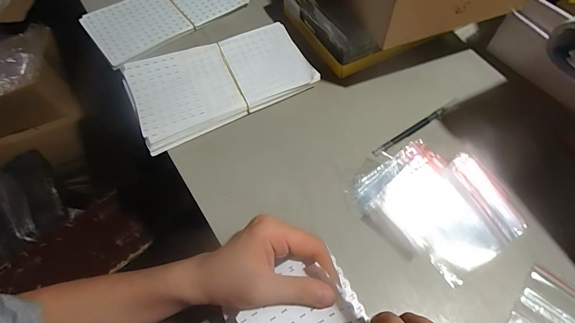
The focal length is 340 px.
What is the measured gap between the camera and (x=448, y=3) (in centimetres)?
37.2

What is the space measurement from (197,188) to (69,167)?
81.6cm

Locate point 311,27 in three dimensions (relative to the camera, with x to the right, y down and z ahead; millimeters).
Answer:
(35, -193, 487)

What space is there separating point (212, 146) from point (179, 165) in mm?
46

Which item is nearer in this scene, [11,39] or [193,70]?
[193,70]

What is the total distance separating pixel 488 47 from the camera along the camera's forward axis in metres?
0.501

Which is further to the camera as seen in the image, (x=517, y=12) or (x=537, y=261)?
(x=517, y=12)

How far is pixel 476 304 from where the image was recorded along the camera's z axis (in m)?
0.327

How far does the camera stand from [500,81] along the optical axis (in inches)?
18.45

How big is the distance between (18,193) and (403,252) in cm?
79.7

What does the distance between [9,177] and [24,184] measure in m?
0.036

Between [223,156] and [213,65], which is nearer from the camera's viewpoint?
[223,156]

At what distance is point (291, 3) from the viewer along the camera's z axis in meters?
0.505

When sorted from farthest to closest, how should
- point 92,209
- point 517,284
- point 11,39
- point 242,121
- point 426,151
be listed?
point 11,39, point 92,209, point 242,121, point 426,151, point 517,284

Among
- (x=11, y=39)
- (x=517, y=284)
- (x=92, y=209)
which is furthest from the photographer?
(x=11, y=39)

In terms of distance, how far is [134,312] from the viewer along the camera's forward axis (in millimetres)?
331

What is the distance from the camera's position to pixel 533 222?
1.200 feet

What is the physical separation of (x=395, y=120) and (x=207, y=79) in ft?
0.848

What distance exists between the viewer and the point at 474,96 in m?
0.465

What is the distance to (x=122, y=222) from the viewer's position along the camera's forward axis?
0.692m

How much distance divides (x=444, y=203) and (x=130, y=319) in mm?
349

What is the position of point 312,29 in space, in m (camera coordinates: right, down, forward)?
(0.036, -0.191, 0.486)

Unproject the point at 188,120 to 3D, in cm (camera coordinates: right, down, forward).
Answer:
(-12.6, -5.2, 42.9)
